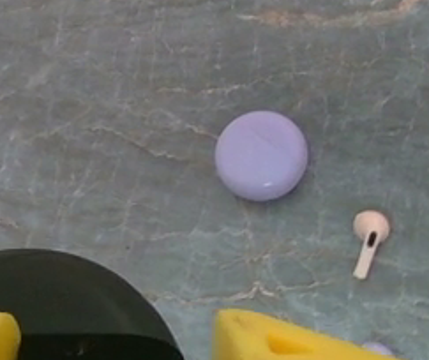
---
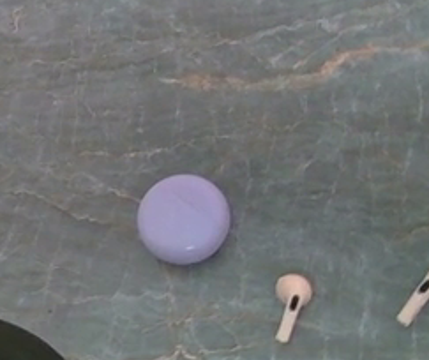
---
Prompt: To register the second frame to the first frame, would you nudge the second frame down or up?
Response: up

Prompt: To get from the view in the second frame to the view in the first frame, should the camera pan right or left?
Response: left

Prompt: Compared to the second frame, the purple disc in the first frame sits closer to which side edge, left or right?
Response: right

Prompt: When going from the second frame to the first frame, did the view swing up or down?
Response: down

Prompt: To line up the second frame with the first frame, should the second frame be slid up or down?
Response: up

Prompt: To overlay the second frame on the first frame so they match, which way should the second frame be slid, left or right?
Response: right

